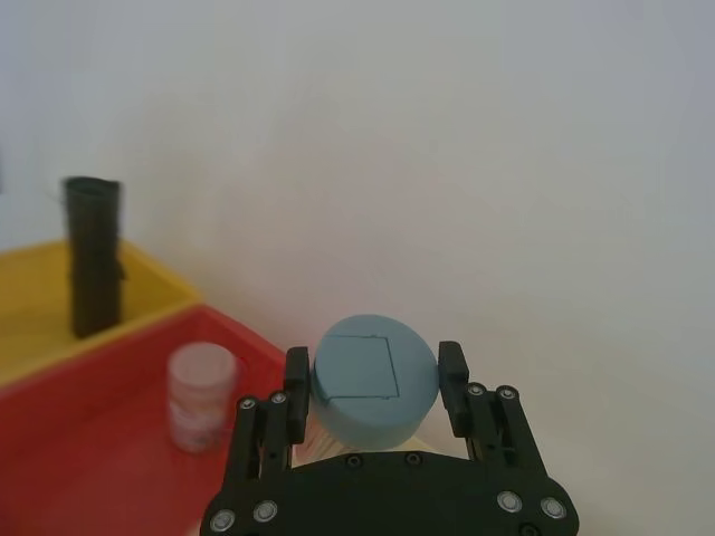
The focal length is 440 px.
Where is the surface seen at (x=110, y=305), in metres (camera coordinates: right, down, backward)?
(-0.242, 0.036, -0.423)

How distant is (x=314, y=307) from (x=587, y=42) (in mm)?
313

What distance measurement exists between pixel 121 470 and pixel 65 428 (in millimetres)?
61

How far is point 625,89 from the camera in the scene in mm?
235

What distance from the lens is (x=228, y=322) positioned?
408 mm

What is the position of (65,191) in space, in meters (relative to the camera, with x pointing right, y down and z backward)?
(-0.244, -0.064, -0.361)

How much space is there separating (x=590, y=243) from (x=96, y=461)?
1.282 feet

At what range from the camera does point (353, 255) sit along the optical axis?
0.402 m

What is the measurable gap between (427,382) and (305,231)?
0.281 meters

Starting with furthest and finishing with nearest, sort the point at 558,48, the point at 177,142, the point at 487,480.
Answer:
the point at 177,142 → the point at 558,48 → the point at 487,480

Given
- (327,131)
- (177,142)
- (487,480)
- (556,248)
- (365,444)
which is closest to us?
(487,480)

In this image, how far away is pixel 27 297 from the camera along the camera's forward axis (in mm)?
457

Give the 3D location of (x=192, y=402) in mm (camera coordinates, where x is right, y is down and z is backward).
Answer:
(-128, 103, -335)

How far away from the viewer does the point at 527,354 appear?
1.088 ft

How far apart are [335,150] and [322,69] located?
65 millimetres

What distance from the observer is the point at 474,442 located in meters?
0.139

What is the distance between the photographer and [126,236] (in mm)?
604

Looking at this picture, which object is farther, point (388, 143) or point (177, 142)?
point (177, 142)

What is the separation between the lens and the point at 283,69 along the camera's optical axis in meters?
0.383

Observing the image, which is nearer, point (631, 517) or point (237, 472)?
point (237, 472)

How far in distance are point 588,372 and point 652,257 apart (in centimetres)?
9.6

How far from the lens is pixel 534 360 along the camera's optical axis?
330mm
